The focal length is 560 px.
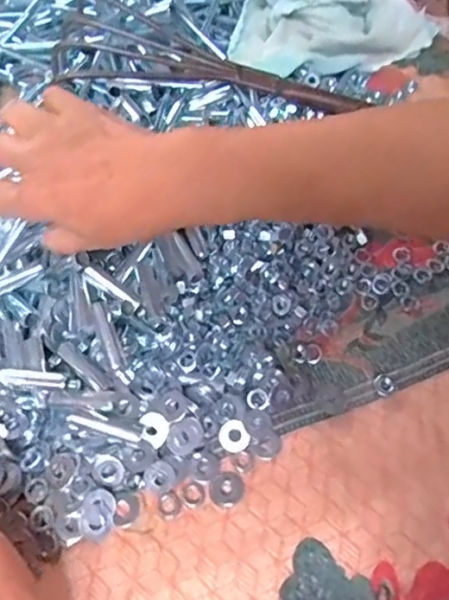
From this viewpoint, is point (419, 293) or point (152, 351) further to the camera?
point (419, 293)

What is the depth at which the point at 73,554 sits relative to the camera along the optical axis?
0.32 meters

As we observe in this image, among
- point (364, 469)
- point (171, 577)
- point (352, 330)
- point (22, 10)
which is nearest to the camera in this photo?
point (171, 577)

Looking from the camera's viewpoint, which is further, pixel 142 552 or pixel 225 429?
pixel 225 429

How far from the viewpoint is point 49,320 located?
36.7 centimetres

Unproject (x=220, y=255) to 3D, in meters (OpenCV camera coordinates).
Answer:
(-0.003, -0.031, 0.386)

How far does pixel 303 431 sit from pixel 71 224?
0.19 m

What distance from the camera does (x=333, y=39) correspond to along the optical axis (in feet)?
1.59

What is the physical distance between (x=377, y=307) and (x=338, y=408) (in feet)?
0.28

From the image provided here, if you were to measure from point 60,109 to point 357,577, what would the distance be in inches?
12.63

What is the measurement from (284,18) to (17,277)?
0.33m

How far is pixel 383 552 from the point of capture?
1.062 feet

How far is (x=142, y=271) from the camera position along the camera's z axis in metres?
0.38

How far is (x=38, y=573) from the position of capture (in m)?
0.31

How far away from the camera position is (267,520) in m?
0.32

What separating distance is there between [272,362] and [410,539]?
127 mm

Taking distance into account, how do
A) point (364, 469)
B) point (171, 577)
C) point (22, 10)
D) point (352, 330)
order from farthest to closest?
point (22, 10) → point (352, 330) → point (364, 469) → point (171, 577)

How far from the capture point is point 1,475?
1.069 feet

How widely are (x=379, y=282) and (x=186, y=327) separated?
0.15m

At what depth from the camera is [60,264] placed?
1.283 ft

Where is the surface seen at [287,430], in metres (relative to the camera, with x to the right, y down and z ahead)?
(0.039, 0.081, 0.357)

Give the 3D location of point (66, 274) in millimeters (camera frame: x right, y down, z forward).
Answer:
(-110, -18, 391)
